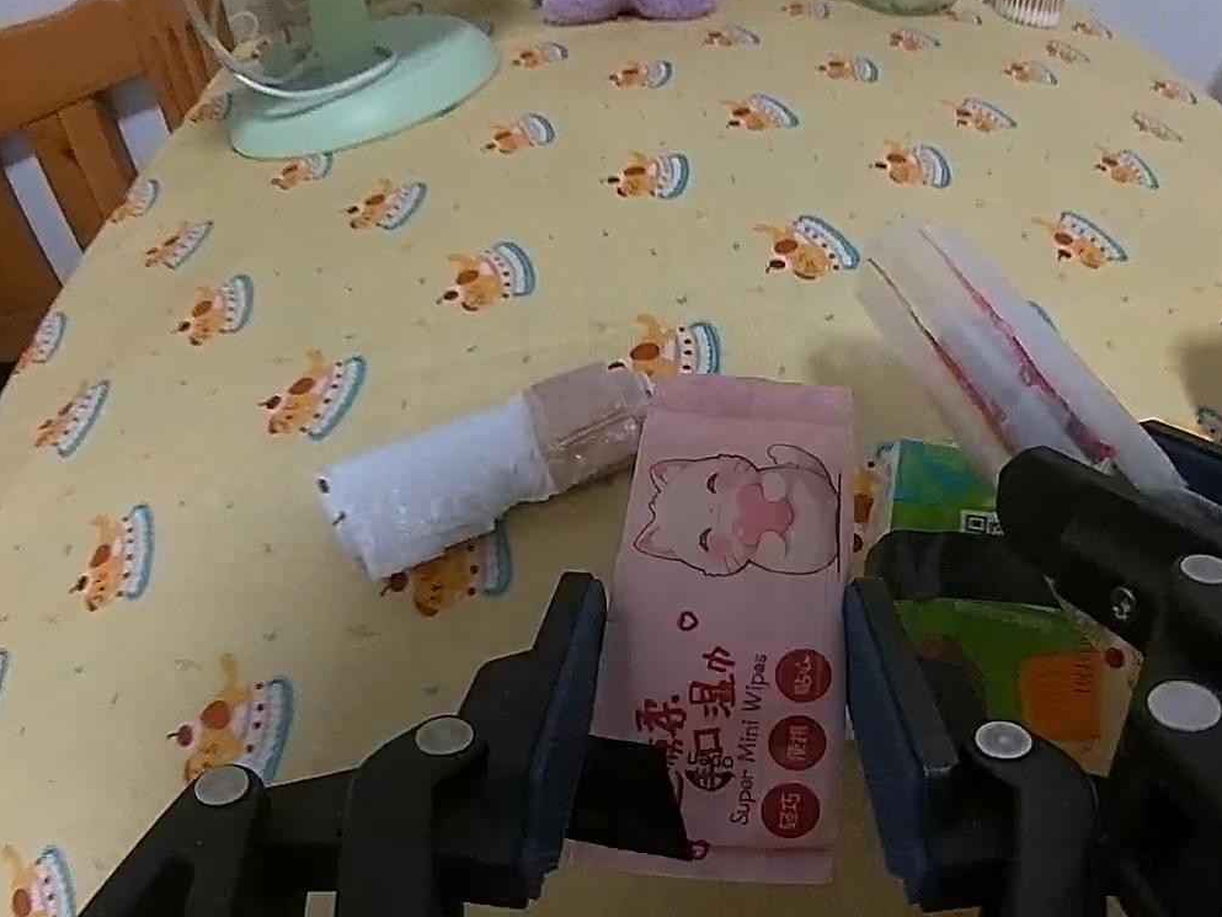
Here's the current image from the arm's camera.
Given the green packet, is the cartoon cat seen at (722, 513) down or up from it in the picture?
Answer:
up
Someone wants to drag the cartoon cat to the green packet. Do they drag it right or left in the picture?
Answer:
right
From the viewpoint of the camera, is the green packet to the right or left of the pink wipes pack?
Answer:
right
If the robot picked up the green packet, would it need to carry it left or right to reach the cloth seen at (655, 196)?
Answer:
left
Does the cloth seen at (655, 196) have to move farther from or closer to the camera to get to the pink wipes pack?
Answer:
closer
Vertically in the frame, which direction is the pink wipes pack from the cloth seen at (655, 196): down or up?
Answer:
down
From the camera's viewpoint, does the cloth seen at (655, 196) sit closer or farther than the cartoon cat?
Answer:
farther
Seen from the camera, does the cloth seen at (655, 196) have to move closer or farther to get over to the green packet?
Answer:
closer
